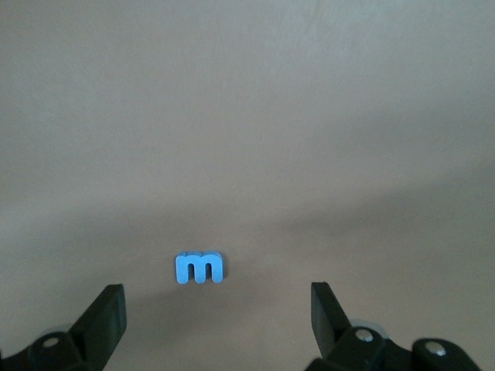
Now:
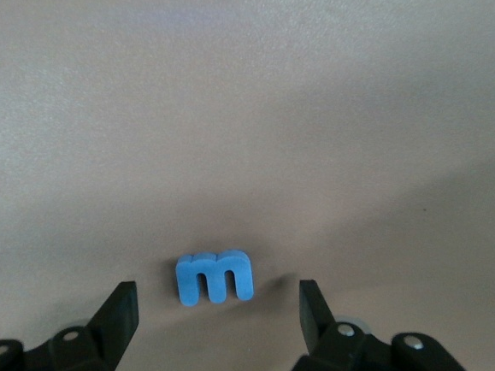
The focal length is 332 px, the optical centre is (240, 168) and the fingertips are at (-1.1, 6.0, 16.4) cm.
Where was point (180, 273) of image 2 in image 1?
[178, 261]
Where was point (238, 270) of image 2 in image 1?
[215, 264]
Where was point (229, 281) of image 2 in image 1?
[208, 270]
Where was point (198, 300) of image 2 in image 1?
[188, 280]
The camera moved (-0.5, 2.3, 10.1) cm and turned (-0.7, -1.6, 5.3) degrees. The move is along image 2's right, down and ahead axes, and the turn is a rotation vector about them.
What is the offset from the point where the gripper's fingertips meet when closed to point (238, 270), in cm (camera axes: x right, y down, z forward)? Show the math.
Same point in image 1: (215, 264)
Lens distortion: small
Corrected for the turn = (215, 264) rotated by (0.7, 1.6, -5.3) degrees = (233, 261)
Shift in y = 261 − 270 = -9 px, too small to triangulate
Estimated depth ≈ 16.0 cm
Right of the camera = (x − centre x) × depth / focal length = (238 − 240) × 16.0 / 332 = -0.1 cm
Down from the camera = (y − centre y) × depth / focal length = (270 − 168) × 16.0 / 332 = 4.9 cm
From the fingertips = (right, down, depth) − fingertips = (-0.1, 4.9, 16.0) − (-1.1, 6.0, 16.4) = (1.0, -1.1, -0.4) cm
Would the fingertips close on that exact spot? maybe
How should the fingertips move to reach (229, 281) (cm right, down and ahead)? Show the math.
Same point in image 1: (208, 270)
Lens distortion: small
Corrected for the turn = (208, 270) rotated by (0.7, 1.6, -5.3) degrees = (227, 267)
Shift in y = 267 − 281 = -14 px
Pixels from centre = 267 − 168 = 99 px
Depth = (focal length × move down − pixels from centre × move ahead) / shift = (332 × 2.3 − 99 × 10.1) / (-14) = (763.6 − 999.9) / (-14) = -236.3 / (-14) = 16.9 cm
Right of the camera = (x − centre x) × depth / focal length = (229 − 240) × 16.9 / 332 = -0.6 cm
Down from the camera = (y − centre y) × depth / focal length = (281 − 168) × 16.9 / 332 = 5.8 cm
From the fingertips = (right, down, depth) − fingertips = (-0.6, 5.8, 16.9) − (-1.1, 6.0, 16.4) = (0.5, -0.2, 0.5) cm
Would the fingertips close on that exact spot? maybe
